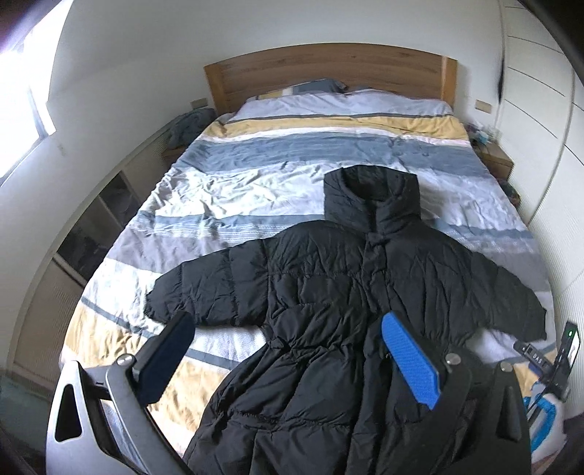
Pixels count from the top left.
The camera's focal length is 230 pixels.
Seen from the camera, the headboard at pixel column 328, row 73 lies at a depth of 119cm.
In this image, the depth of the bed at pixel column 256, row 171 is roughly 88cm.
A straight line from the headboard at pixel column 328, row 73 to the point at column 222, row 194 would be 118cm long.
When the whole black coat at pixel column 346, row 285 and the point at column 286, row 408 are compared by distance to the camera, the closer is the point at column 286, row 408.
The picture puts the point at column 323, row 295 at a depth of 46cm.
The distance separating the whole black coat at pixel column 346, row 285 and the bed at pixel column 256, row 171 is roughly 62cm.
In camera coordinates, the point at column 362, row 145 has a depth of 92cm.
